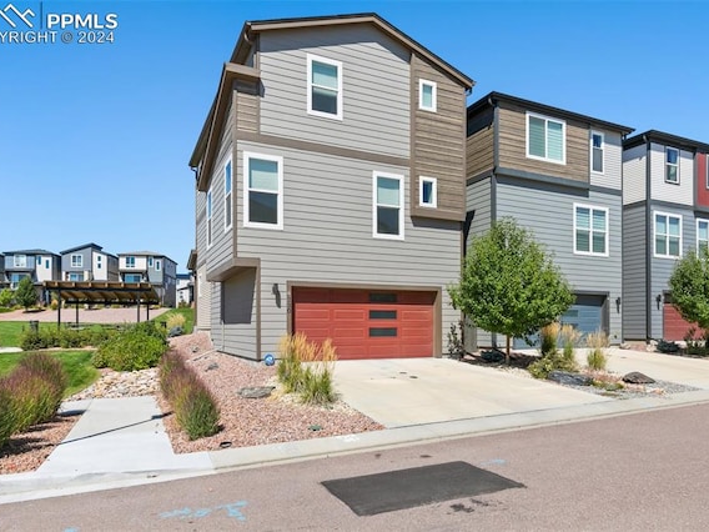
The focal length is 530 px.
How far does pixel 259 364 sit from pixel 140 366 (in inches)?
158

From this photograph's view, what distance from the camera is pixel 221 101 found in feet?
51.1

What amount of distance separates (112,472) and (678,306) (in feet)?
65.7

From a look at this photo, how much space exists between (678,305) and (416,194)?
442 inches

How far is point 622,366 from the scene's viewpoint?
53.0 ft

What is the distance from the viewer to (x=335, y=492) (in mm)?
5769

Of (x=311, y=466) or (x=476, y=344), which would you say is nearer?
(x=311, y=466)

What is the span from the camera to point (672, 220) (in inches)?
909

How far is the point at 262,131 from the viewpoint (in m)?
14.6

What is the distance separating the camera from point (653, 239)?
2246cm

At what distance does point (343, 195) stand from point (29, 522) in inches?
463

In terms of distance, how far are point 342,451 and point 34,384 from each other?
5744 mm

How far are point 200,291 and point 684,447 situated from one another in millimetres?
23573

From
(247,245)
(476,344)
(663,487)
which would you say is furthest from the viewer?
(476,344)

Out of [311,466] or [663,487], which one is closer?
[663,487]

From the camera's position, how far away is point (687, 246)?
77.0ft

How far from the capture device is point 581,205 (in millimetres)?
20241

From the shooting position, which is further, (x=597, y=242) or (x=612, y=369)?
(x=597, y=242)

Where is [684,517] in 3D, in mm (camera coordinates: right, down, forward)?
(3062, 2332, 4866)

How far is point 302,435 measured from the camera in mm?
8182

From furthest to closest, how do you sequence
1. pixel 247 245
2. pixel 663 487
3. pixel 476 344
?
1. pixel 476 344
2. pixel 247 245
3. pixel 663 487

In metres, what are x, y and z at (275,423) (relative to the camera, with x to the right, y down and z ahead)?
(-1.31, 2.60, 8.73)

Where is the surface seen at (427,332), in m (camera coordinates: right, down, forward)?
(2.32, 2.12, 16.79)
